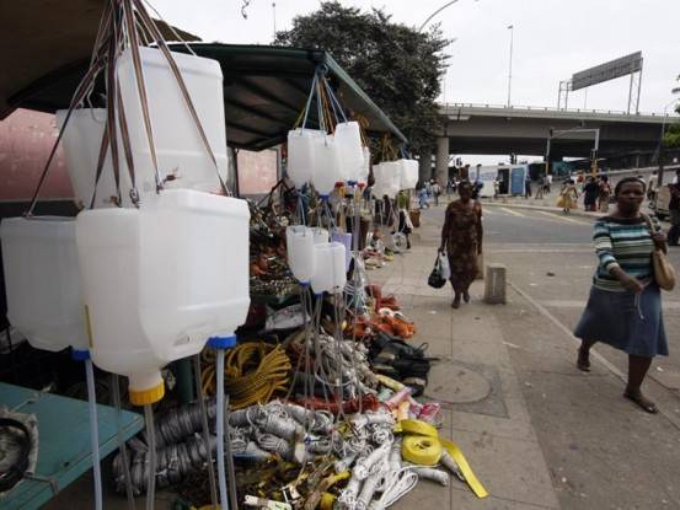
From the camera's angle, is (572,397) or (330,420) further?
(572,397)

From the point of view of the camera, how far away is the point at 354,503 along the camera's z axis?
2.15 m

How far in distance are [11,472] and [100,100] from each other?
1.36 meters

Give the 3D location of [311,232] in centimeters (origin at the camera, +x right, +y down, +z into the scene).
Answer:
(-17, -13, 229)

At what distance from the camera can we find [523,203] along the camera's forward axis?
30.1 m

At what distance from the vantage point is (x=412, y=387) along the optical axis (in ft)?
11.7

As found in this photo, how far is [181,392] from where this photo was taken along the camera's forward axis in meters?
2.92

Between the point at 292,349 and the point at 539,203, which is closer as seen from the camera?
the point at 292,349

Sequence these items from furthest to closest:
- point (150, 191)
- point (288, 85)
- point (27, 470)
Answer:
1. point (288, 85)
2. point (27, 470)
3. point (150, 191)

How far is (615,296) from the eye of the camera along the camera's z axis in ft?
11.3

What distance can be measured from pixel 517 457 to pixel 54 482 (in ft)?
8.81

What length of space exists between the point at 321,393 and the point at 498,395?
1.61m

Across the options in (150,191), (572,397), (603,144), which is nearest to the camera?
(150,191)

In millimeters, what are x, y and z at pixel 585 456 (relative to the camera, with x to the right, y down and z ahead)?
(1688, 1388, 2791)

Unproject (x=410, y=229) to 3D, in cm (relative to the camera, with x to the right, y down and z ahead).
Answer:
(205, -76, 1171)

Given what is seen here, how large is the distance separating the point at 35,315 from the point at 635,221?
3.97m

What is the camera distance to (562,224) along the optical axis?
16.9m

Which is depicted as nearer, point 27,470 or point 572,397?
point 27,470

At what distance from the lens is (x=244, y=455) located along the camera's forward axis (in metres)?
2.46

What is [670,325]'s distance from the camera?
5.31 metres

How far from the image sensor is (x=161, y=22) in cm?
149

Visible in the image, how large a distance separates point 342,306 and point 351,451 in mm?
1162

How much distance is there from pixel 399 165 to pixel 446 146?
39.2 m
